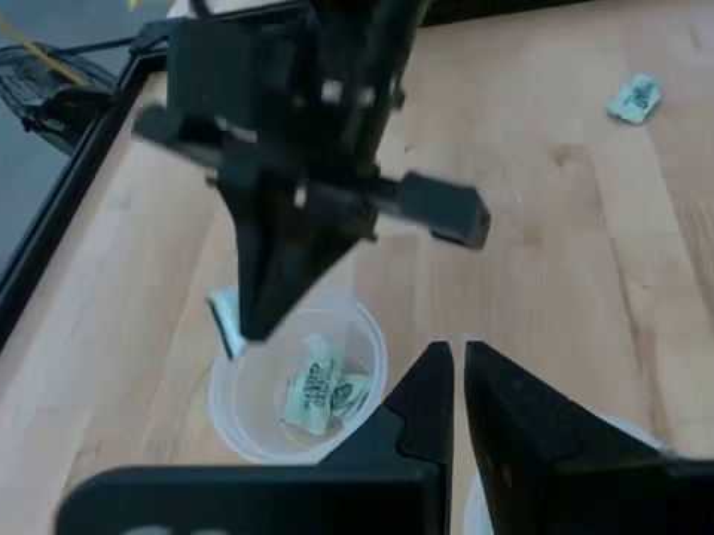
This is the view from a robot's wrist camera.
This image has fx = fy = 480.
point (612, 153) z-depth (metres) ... 0.364
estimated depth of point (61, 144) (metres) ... 1.801
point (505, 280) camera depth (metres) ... 0.330
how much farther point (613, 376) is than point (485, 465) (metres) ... 0.186
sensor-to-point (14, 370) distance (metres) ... 0.413
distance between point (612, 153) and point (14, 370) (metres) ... 0.509
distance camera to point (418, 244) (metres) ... 0.369
